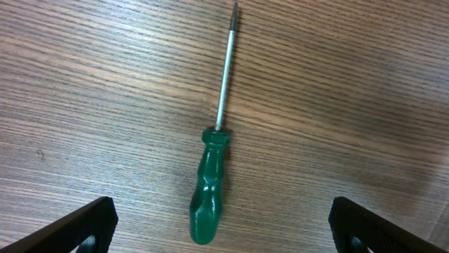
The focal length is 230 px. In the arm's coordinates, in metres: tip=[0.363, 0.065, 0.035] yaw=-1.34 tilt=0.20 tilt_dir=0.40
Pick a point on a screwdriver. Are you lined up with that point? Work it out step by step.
Screwdriver: pixel (206, 204)
Where the gripper would land: (225, 171)
Gap right in the picture ≈ -0.011 m
Gap up in the picture ≈ -0.019 m
Picture right, in the arm's axes = (cos(yaw), sin(yaw)) = (cos(-1.34), sin(-1.34)) = (0.229, -0.973)
Picture up, in the arm's axes = (-sin(yaw), cos(yaw)) = (0.973, 0.229)
Move = gap right × picture right + gap up × picture up = -0.011 × (0.229, -0.973) + (-0.019) × (0.973, 0.229) = (-0.021, 0.006) m
New position = tip + move = (0.363, 0.065) + (-0.021, 0.006) = (0.342, 0.071) m
Distance to move = √((-0.021)² + 0.006²) = 0.022 m
Lined up (within 0.02 m)? 0.022 ≥ 0.02, so no
